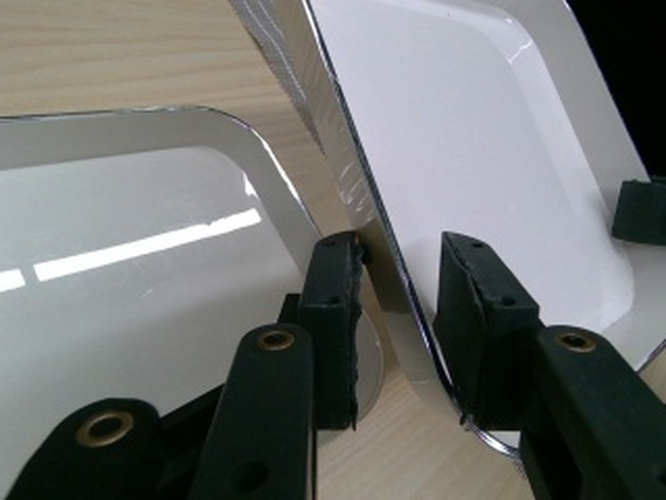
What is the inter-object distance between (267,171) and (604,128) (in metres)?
0.15

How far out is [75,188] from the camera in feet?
0.60

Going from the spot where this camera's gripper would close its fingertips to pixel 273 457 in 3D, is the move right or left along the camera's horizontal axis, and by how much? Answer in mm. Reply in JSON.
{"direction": "left", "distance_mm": 24}

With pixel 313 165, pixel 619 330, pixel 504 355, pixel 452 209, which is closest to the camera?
pixel 504 355

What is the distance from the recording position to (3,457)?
134 millimetres

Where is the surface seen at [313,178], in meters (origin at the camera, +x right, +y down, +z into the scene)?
(-0.011, -0.041, 0.257)

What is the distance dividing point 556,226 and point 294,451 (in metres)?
0.15

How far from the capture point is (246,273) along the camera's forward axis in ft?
0.66

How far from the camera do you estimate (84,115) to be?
6.95 inches

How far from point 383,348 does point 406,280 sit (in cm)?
13.6

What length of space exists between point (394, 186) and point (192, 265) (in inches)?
3.88

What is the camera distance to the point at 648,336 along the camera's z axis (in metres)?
0.16

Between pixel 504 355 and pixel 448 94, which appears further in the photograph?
pixel 448 94

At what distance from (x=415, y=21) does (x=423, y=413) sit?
0.17 metres

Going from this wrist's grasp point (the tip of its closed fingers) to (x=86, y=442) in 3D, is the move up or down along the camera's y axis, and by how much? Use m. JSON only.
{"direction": "down", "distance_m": 0.016}

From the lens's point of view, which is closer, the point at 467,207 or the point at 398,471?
the point at 467,207

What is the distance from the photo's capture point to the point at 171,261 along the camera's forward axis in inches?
7.37

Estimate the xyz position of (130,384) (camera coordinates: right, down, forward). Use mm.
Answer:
(-69, 46, 159)

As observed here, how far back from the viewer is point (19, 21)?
216 millimetres

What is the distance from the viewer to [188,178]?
20.8 cm

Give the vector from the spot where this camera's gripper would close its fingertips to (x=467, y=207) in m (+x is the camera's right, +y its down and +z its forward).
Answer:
(0.028, -0.021, 0.039)

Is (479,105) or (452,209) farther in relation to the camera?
(479,105)

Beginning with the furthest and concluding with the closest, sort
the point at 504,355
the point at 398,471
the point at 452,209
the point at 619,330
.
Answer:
the point at 398,471, the point at 619,330, the point at 452,209, the point at 504,355

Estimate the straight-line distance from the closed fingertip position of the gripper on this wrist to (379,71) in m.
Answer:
0.08

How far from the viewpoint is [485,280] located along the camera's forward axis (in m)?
0.08

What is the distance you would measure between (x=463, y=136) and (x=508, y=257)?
0.05 meters

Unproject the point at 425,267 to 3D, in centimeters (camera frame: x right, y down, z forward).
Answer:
(2.7, 0.5, 13.0)
